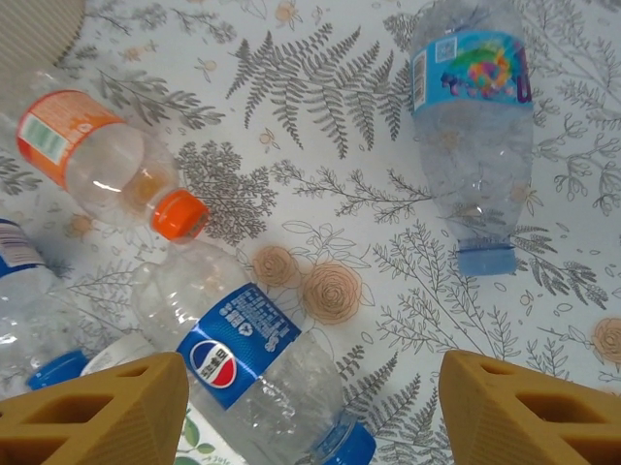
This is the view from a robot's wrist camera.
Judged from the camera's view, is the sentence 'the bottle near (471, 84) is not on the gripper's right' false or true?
false

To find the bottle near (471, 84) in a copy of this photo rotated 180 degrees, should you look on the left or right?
left

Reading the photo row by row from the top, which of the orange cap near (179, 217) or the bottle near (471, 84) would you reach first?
the bottle

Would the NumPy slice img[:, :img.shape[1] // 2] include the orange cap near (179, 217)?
yes

